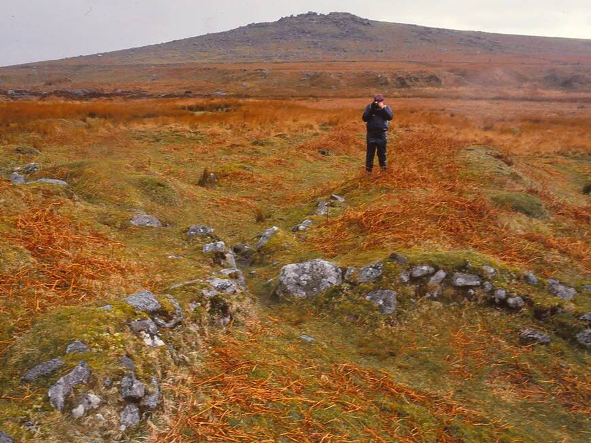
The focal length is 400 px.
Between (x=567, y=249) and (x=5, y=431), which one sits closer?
(x=5, y=431)

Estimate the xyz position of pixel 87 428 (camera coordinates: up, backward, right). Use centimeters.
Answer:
(-142, -272, -143)

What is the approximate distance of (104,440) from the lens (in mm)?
2714

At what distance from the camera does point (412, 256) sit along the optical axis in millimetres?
5595

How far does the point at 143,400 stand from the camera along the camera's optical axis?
10.0ft

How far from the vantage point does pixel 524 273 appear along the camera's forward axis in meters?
5.42

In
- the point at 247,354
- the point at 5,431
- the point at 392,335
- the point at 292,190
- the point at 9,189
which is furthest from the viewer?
the point at 292,190

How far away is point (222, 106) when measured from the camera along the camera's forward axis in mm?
30570

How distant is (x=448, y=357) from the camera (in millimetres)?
4527

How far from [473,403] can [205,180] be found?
9241 millimetres

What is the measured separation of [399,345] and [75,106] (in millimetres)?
25148

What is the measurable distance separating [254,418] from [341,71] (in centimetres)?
8182

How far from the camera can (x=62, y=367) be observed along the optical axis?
295 centimetres

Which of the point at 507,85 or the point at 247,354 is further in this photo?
the point at 507,85

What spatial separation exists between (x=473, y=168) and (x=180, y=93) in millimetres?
47585

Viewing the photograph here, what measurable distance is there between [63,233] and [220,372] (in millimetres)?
3240

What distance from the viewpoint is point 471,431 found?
3561mm

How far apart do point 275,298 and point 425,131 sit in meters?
18.1

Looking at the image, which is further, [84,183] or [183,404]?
[84,183]

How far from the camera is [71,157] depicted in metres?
13.3

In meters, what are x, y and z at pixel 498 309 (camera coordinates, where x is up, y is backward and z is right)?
(-1.13, -5.10, 2.61)

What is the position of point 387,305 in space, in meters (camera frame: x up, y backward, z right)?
(-1.08, -5.09, 1.18)

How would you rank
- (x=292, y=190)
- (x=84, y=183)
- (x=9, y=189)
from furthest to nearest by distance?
1. (x=292, y=190)
2. (x=84, y=183)
3. (x=9, y=189)
